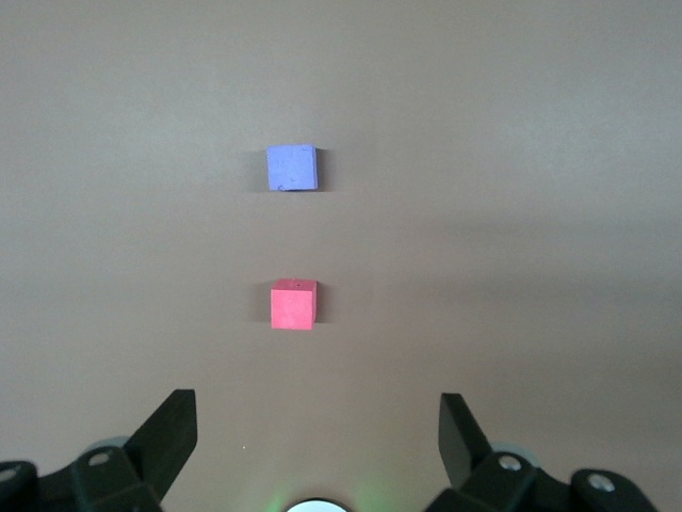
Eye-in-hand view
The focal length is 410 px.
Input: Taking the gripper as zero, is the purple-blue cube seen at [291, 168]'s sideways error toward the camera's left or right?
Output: left
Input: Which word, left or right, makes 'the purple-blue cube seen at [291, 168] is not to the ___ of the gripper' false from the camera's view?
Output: left
